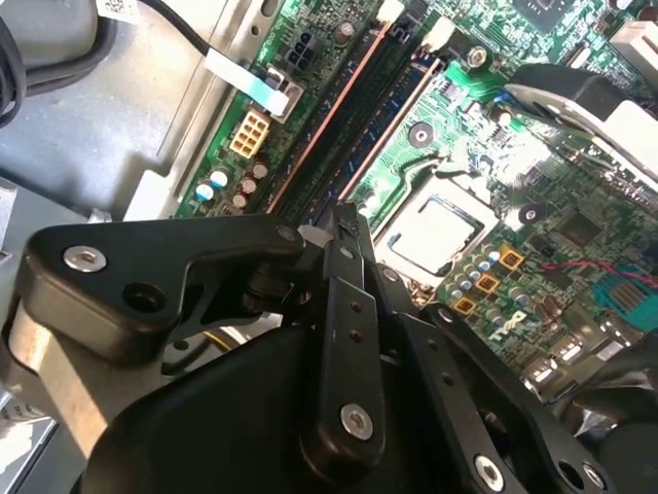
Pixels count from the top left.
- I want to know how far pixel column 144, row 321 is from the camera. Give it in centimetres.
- The depth is 6.5 cm.
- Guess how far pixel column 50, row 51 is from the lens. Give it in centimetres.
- Around 18.1 cm.
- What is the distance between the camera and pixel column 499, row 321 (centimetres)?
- Looks like 24.7 cm.
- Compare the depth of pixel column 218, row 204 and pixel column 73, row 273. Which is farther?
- That's pixel column 218, row 204.
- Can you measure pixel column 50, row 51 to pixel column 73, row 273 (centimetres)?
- 16.9 cm
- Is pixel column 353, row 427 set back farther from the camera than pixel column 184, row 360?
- No
